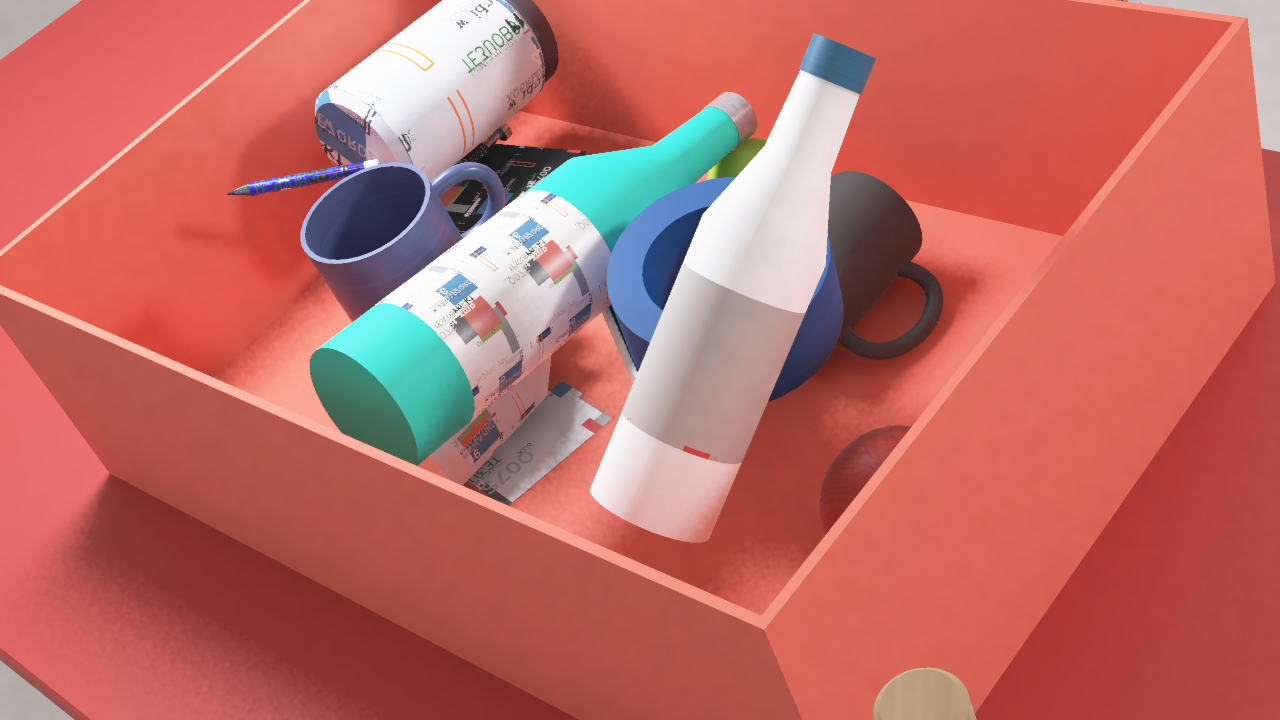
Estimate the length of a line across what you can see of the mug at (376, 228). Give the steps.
Physical size ≈ 10.5 cm
Edge pixels: (319, 272), (463, 163)
Size in pixels = √((463 - 319)² + (272 - 163)²) = 181 px
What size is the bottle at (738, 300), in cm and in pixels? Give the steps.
Physical size ≈ 23.1 cm
Edge pixels: (643, 528), (845, 46)
Size in pixels = √((845 - 643)² + (528 - 46)²) = 523 px
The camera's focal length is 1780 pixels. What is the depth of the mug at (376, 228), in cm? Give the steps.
Distance = focal length × physical size / size in pixels = 1780 × 10.5 / 181 = 103.3 cm
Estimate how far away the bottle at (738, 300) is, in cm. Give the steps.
Distance = focal length × physical size / size in pixels = 1780 × 23.1 / 523 = 78.6 cm
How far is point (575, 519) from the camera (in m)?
0.984
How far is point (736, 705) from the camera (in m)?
0.738
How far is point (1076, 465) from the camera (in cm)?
83.0
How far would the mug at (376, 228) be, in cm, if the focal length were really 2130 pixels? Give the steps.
Distance = focal length × physical size / size in pixels = 2130 × 10.5 / 181 = 123.6 cm
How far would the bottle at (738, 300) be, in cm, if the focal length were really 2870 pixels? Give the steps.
Distance = focal length × physical size / size in pixels = 2870 × 23.1 / 523 = 126.8 cm
